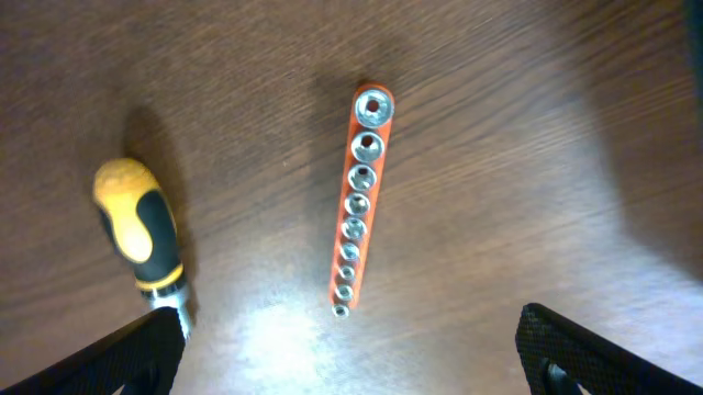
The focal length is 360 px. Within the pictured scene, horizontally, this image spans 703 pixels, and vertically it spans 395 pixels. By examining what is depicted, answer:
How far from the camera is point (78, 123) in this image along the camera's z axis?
177 mm

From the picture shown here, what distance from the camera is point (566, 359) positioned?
0.075 metres

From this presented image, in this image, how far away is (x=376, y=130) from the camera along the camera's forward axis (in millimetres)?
151

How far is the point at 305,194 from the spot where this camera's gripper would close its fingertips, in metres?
0.098

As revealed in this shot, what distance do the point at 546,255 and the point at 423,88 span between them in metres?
0.110

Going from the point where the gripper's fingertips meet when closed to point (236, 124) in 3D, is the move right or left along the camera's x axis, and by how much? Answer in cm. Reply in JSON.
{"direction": "left", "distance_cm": 5.5}

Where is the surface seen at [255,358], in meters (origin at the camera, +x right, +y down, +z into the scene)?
(-0.064, 0.106, 0.234)

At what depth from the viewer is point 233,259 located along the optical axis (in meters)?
0.203

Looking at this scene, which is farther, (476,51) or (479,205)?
(479,205)

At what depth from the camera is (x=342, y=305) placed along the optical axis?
0.623ft

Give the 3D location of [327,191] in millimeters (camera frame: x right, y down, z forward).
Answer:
(-12, -3, 182)

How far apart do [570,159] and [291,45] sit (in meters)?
0.138

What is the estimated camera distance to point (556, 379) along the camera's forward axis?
82 mm

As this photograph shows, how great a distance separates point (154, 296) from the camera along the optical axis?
0.188 metres

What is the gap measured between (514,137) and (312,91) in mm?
95

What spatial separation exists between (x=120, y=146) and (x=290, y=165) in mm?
88

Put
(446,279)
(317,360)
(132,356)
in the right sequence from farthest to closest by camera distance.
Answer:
(317,360) > (446,279) > (132,356)

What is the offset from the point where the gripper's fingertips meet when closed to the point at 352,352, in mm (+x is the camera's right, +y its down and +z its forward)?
(1, 64, 131)

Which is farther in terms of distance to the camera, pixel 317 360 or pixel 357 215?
pixel 317 360

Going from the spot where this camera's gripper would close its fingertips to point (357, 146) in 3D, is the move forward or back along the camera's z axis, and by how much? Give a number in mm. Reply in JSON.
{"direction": "forward", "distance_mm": 57}

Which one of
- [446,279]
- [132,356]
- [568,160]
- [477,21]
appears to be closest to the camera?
[132,356]

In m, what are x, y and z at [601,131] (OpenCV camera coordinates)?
(0.113, -0.031, 0.160)

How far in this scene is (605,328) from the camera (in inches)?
8.05

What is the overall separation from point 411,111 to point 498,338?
147 millimetres

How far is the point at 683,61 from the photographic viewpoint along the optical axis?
147 mm

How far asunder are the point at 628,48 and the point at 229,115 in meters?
0.176

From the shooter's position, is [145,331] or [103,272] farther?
[103,272]
